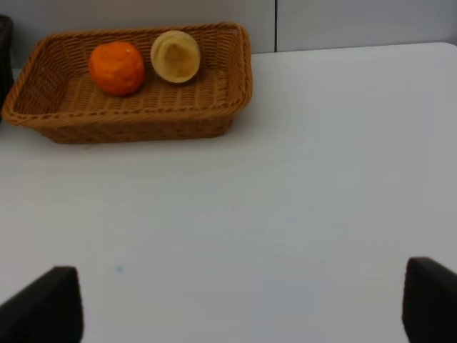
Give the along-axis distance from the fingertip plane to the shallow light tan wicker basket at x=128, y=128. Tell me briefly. 0.407 m from the fingertips.
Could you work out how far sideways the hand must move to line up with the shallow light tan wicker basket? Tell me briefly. Just about 0.124 m to the left.
